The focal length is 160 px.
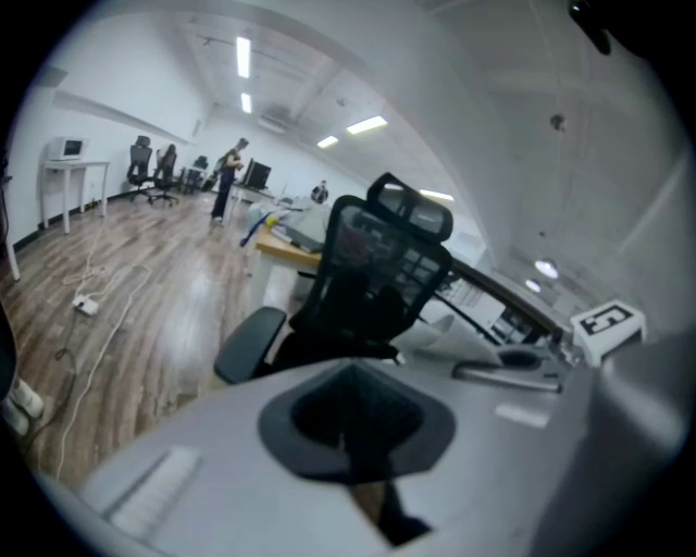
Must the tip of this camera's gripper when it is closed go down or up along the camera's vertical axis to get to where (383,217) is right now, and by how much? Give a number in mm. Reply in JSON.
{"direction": "up", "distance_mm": 281}

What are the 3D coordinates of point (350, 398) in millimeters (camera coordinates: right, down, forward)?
(2, 78, 93)

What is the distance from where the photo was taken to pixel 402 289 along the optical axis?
0.607 meters

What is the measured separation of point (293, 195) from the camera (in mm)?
5057

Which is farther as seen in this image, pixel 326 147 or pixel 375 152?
pixel 326 147

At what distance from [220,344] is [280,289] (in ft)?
2.795

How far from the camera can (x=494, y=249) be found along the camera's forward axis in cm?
360.4

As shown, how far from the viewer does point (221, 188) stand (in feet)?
7.115

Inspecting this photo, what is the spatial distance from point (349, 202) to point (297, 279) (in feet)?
3.610

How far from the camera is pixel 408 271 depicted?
23.55 inches

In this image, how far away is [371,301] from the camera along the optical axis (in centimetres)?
59.9

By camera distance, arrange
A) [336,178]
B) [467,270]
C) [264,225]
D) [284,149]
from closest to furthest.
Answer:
[264,225] < [467,270] < [284,149] < [336,178]

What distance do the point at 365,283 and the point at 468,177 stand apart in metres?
2.411

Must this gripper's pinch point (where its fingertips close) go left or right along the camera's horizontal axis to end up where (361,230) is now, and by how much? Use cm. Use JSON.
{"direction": "right", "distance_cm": 3.8}

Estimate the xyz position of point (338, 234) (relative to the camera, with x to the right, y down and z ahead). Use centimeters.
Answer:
(-3.3, -15.7, 54.8)

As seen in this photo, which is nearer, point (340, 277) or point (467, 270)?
point (340, 277)

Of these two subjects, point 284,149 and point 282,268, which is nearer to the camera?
point 282,268

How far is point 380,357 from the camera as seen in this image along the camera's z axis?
0.665m

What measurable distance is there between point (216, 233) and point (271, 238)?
2.300 metres

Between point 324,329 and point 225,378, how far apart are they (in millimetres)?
405

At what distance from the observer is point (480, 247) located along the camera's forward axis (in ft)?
13.403

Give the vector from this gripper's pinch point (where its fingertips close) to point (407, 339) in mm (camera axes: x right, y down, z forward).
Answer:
(55, 11, 53)

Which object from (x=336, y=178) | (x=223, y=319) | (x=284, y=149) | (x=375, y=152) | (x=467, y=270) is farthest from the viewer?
(x=336, y=178)

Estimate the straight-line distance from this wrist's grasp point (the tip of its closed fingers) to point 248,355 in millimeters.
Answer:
265

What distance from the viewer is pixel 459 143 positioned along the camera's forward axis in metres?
1.233

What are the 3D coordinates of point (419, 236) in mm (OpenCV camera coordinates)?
(270, -166, 583)

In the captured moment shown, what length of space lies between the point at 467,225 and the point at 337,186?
4575 mm
